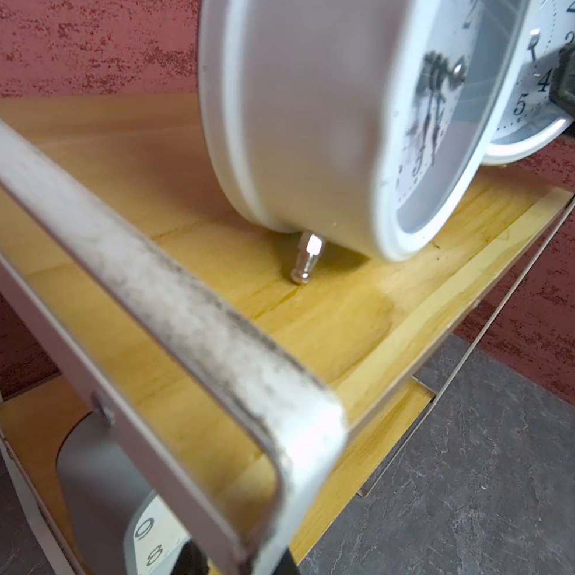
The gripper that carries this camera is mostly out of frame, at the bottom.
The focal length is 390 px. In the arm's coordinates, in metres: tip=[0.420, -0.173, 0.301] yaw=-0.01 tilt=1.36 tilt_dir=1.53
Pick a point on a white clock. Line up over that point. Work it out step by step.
White clock: at (357, 85)
Spot straight below the gripper: (235, 556)
Offset right in the picture ≈ 0.007 m
Offset up in the picture ≈ 0.035 m
Picture right, in the arm's axes = (cos(yaw), sin(yaw)) = (cos(-0.01), sin(-0.01)) = (1.000, -0.010)
Picture up, in the arm's axes = (-sin(yaw), cos(yaw)) = (0.010, 1.000)
Move = offset right · picture right + offset up · picture up = 0.007 · (1.000, -0.010) + 0.035 · (0.010, 1.000) = (0.007, 0.035) m
New position = tip + move = (0.420, -0.173) + (0.007, 0.035) = (0.427, -0.138) m
Distance to move = √(0.007² + 0.035²) = 0.036 m
Lined up already (within 0.02 m)? 0.036 ≥ 0.02, so no
